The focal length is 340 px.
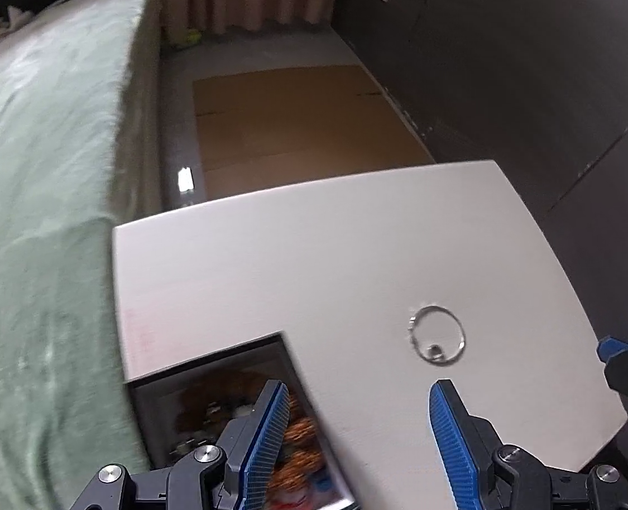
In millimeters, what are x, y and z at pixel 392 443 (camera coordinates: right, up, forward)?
(55, -138, 221)

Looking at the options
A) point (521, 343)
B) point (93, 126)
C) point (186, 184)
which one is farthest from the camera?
point (186, 184)

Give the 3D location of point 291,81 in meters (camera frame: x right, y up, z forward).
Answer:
(-0.100, 0.655, 1.181)

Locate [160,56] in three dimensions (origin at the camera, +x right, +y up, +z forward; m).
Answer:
(-0.689, 0.879, 1.216)

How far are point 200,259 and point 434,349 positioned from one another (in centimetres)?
20.9

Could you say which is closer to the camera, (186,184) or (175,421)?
(175,421)

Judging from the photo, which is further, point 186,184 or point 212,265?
point 186,184

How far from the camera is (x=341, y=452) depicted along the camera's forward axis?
21.5 cm

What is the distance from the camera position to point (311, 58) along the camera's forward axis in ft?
4.244

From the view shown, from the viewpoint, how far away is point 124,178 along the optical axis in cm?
39.6

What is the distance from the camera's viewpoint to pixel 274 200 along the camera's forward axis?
32.1cm

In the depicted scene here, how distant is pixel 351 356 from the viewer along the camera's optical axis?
0.254 meters

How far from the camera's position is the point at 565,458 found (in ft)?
0.691

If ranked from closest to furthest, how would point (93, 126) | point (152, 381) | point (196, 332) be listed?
1. point (152, 381)
2. point (196, 332)
3. point (93, 126)

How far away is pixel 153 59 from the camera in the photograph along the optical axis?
840mm

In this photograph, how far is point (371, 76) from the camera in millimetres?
1270

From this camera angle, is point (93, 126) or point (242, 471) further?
point (93, 126)

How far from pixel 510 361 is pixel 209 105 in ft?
3.768

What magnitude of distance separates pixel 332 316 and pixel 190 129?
0.957m

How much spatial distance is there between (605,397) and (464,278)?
0.214m

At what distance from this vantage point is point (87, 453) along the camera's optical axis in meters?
0.187

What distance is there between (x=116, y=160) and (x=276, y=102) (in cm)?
84.6

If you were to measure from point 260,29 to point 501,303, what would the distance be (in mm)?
1622
